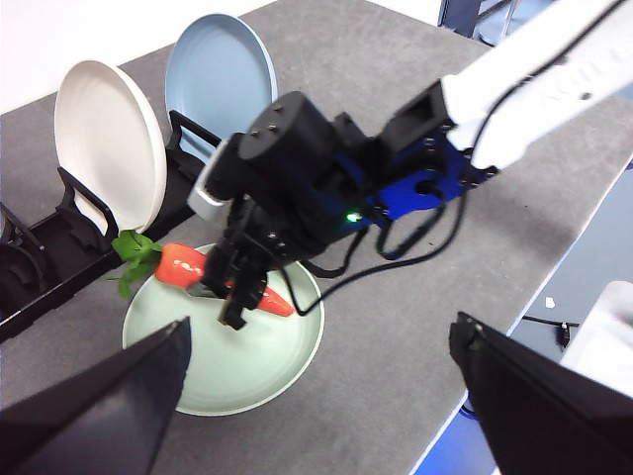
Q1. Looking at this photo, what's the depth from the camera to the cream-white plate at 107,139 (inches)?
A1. Approximately 20.7 inches.

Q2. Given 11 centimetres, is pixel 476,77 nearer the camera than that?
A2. No

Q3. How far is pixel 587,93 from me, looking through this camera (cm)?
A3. Close to 25.1 centimetres.

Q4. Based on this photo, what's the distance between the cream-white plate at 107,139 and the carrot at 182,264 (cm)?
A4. 18.7 centimetres or so.

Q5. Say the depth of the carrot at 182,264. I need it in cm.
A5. 46.7 centimetres.

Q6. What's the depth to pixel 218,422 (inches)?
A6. That's 16.4 inches.

